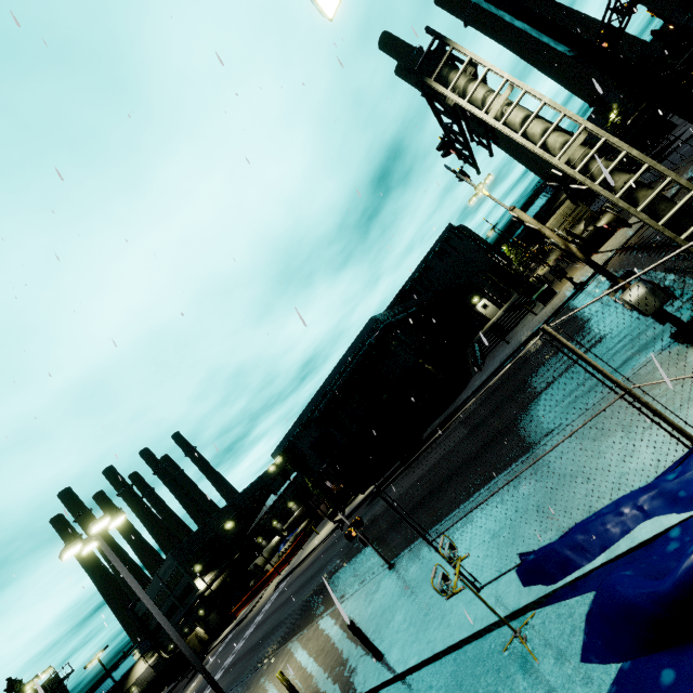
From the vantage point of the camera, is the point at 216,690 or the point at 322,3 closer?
the point at 322,3

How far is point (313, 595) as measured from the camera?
22516 mm

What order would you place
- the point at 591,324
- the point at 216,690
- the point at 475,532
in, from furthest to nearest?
the point at 591,324 > the point at 216,690 > the point at 475,532

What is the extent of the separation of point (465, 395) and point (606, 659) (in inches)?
956

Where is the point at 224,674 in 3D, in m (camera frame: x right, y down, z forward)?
(-9.99, 26.87, 28.42)

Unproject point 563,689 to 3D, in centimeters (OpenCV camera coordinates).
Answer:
(302, 477, 482)

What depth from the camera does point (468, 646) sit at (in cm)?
699

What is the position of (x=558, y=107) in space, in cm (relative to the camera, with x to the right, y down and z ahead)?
(431, -486, 705)

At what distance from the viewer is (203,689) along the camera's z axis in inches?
1261

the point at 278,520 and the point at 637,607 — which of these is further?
the point at 278,520

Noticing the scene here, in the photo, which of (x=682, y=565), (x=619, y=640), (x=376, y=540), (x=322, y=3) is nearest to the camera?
(x=682, y=565)

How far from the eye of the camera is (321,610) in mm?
18422

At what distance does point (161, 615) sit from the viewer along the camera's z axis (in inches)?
542

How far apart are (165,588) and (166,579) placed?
188 centimetres

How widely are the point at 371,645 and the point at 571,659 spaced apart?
594 cm

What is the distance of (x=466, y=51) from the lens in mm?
7496

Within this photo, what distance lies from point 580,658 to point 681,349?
7.01 m

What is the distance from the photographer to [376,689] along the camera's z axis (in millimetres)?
8453

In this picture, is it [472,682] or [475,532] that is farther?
[475,532]

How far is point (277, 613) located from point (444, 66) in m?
35.9

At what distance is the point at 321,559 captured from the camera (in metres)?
30.1

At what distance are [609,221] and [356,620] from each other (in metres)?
14.4

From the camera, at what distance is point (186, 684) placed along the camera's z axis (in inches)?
1811
